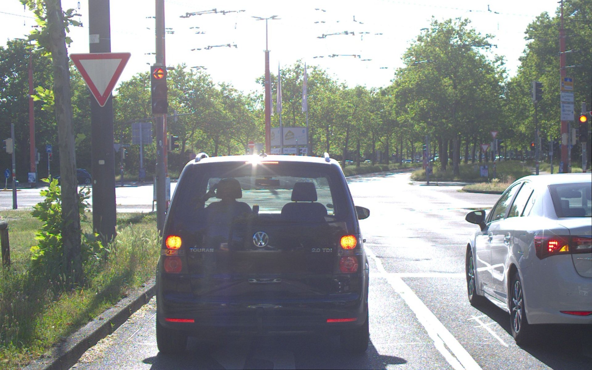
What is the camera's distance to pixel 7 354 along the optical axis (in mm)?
7588

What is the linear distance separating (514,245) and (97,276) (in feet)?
16.4

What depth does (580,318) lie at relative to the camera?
26.7 ft

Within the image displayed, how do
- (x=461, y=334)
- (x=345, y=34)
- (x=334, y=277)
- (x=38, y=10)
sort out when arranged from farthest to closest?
(x=345, y=34) > (x=38, y=10) > (x=461, y=334) > (x=334, y=277)

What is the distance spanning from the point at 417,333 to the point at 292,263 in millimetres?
2254

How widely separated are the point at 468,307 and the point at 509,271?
1938 millimetres

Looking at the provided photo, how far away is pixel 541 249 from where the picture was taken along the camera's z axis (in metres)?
8.53

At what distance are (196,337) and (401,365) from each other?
64.2 inches

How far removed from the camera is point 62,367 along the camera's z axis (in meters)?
7.56

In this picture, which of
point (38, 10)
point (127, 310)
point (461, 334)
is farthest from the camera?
point (38, 10)

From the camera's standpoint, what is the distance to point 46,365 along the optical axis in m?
7.59

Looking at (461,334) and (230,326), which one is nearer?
(230,326)

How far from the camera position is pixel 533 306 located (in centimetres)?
866

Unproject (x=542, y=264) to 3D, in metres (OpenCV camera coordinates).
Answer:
(2.01, 0.67, 8.57)

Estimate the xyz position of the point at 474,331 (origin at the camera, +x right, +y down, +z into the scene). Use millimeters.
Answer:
(1698, 1400, 9928)

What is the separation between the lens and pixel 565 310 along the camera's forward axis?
325 inches

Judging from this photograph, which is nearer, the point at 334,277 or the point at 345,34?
the point at 334,277

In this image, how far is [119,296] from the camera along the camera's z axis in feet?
36.6

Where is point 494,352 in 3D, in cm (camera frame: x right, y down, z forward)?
(167, 142, 879)

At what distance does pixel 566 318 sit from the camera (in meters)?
8.21

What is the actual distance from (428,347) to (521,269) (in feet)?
3.62

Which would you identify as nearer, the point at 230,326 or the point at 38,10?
the point at 230,326

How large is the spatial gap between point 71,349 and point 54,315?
3.75 feet
